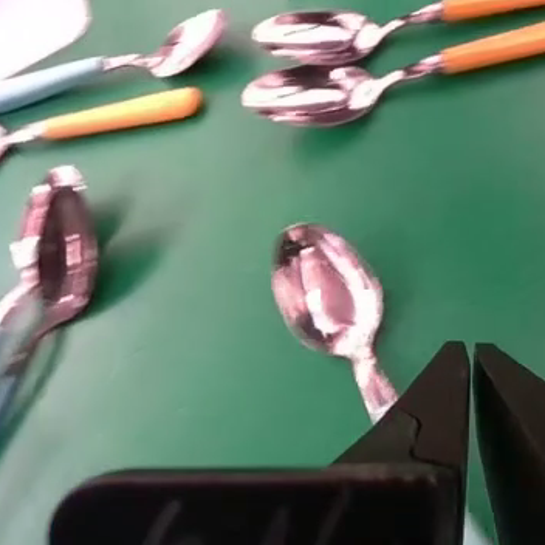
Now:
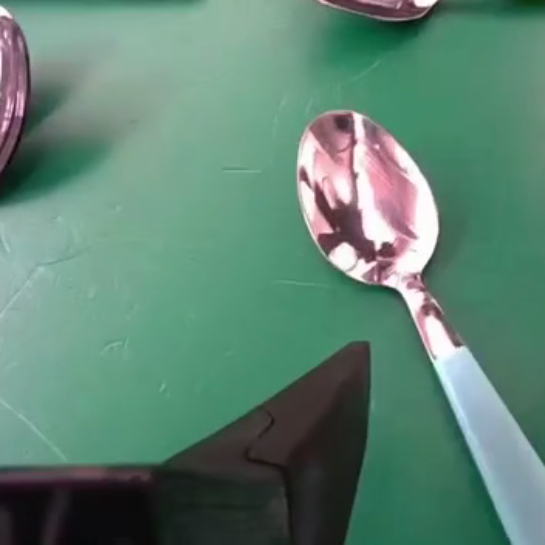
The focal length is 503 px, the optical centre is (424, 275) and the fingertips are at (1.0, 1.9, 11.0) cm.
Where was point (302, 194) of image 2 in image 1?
[277, 290]
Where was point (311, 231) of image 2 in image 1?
[285, 319]
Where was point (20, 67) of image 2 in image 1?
[86, 219]
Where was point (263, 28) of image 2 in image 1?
[254, 136]
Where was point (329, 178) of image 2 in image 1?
[298, 277]
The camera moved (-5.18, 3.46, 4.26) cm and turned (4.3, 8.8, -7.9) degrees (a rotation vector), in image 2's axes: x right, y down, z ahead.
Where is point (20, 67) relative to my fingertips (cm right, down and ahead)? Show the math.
Match in image 1: (86, 219)
Lens distortion: small
Without the rotation = (86, 219) rotated by (-4.3, -8.8, 7.9) degrees = (-25, 195)
Parallax in y = 195 − 67 = 128 px
Pixels from centre = 195 − 275 = -80 px
Depth = (focal length × move down − pixels from centre × move ahead) ÷ parallax = (503 × 3.46 − (-80) × 4.26) ÷ 128 = (1740.38 − (-340.8)) ÷ 128 = 2081.18 ÷ 128 = 16.3 cm
Right of the camera ≈ -13.3 cm
Down from the camera ≈ -6.8 cm
Offset = (right, down, depth) − fingertips = (-13.3, -6.8, 16.3) − (1.0, 1.9, 11.0) = (-14.3, -8.7, 5.3) cm
Would closing now pinch that exact spot? no
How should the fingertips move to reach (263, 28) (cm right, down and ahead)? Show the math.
Match in image 1: (254, 136)
Lens distortion: small
Without the rotation = (254, 136) rotated by (-4.3, -8.8, 7.9) degrees = (187, 140)
Parallax in y = 140 − 28 = 112 px
Pixels from centre = 140 − 275 = -135 px
Depth = (focal length × move down − pixels from centre × move ahead) ÷ parallax = (503 × 3.46 − (-135) × 4.26) ÷ 112 = (1740.38 − (-575.1)) ÷ 112 = 2315.48 ÷ 112 = 20.7 cm
Right of the camera = (x − centre x) × depth ÷ focal length = (263 − 424) × 20.7 ÷ 503 = -6.6 cm
Down from the camera = (y − centre y) × depth ÷ focal length = (28 − 275) × 20.7 ÷ 503 = -10.2 cm
Offset = (right, down, depth) − fingertips = (-6.6, -10.2, 20.7) − (1.0, 1.9, 11.0) = (-7.6, -12.1, 9.7) cm
Would closing now pinch that exact spot? no
